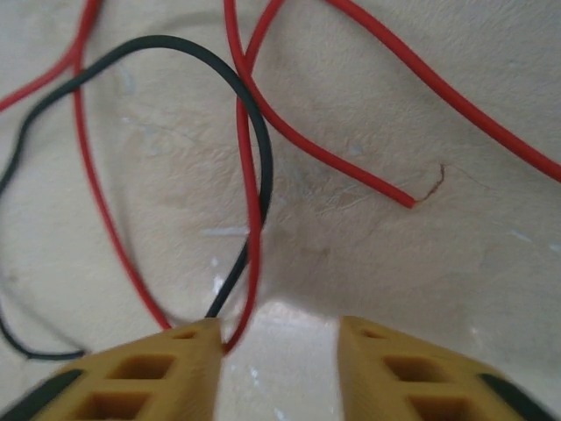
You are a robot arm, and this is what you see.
- nearest pick (the point at (x=296, y=159), the point at (x=92, y=136)): the point at (x=296, y=159)
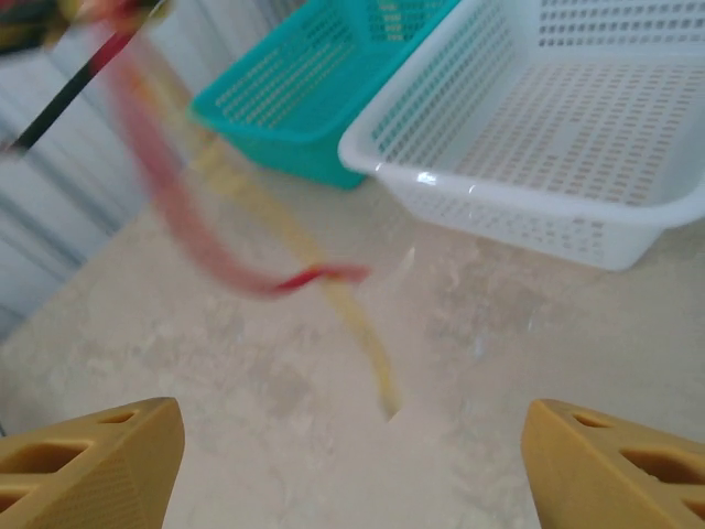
- nearest pick (the point at (x=355, y=289), the point at (x=252, y=42)): the point at (x=355, y=289)
